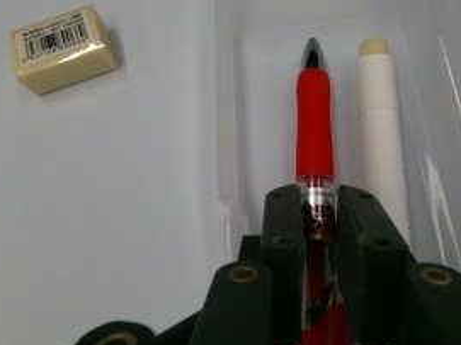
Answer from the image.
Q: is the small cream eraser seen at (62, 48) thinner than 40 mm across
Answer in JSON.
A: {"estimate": true}
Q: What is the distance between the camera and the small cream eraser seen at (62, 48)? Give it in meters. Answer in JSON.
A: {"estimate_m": 0.132}
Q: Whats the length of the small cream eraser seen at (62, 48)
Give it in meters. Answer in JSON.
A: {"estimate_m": 0.035}
